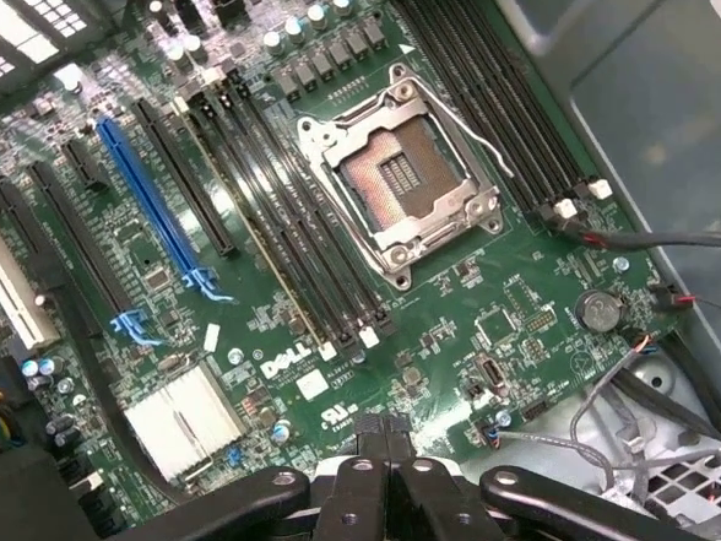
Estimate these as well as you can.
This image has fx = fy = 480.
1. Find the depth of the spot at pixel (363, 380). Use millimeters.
The spot at pixel (363, 380) sits 246 millimeters from the camera.
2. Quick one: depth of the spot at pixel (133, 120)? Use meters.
Relative to the camera, the spot at pixel (133, 120) sits at a depth of 0.252 meters.
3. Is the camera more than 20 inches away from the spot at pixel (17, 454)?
Nope
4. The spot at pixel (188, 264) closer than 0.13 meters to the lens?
Nope
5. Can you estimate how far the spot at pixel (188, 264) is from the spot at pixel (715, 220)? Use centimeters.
The spot at pixel (715, 220) and the spot at pixel (188, 264) sit about 24.2 centimeters from each other.
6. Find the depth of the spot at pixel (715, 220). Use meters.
Relative to the camera, the spot at pixel (715, 220) sits at a depth of 0.206 meters.
